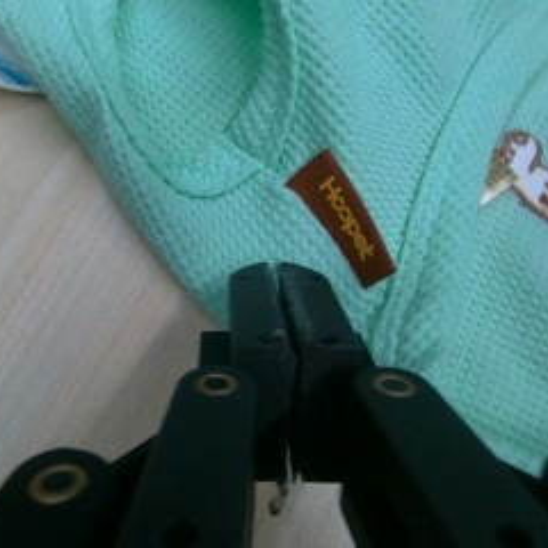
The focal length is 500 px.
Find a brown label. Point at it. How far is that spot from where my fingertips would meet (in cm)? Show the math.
Where the fingertips would meet: at (272, 307), depth ≈ 11.4 cm
Brown label: at (323, 186), depth ≈ 10.8 cm
Forward = object depth − fingertip depth = 10.8 − 11.4 = -0.6 cm
Right of the fingertips ≈ 1.1 cm
Down from the fingertips ≈ -2.7 cm
Total distance = √(forward² + right² + down²) = √((-0.6)² + 1.1² + (-2.7)²) = 3.0 cm
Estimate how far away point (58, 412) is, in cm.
10.8
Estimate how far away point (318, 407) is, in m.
0.078
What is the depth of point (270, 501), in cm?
9.1
